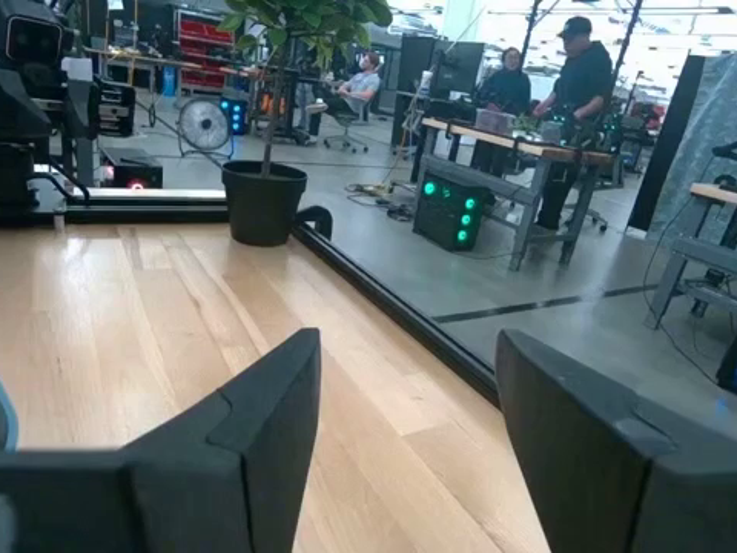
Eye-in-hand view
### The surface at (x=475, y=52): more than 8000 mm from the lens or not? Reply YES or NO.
NO.

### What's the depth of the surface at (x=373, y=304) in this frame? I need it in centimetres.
Its depth is about 57.2 cm.

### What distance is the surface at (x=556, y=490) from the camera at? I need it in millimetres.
It's 80 mm away.

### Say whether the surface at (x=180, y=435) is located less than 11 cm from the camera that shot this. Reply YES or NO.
YES.

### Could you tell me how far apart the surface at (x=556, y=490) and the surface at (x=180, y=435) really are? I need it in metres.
Around 0.058 m, point to point.

